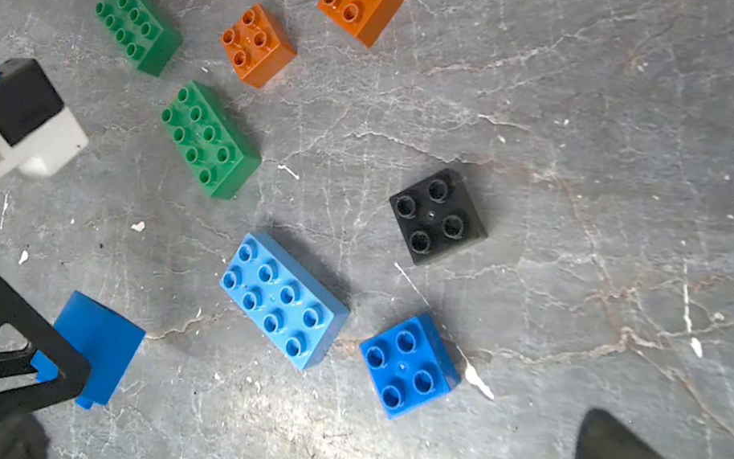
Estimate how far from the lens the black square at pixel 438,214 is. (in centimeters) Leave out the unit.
24.9

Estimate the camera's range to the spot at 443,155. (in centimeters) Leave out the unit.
26.9

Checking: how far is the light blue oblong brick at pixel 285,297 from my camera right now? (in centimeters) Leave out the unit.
27.6

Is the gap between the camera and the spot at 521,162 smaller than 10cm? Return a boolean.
False

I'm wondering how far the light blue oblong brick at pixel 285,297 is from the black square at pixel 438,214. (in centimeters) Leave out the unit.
8.7

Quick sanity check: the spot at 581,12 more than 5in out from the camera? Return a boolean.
True

